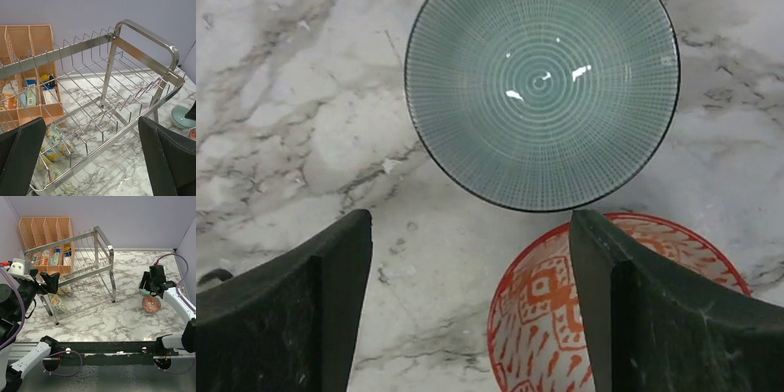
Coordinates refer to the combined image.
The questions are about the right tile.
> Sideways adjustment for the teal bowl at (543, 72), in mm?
It comes to 34 mm to the right.
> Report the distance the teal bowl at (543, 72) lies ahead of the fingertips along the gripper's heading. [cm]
Approximately 11.2 cm.
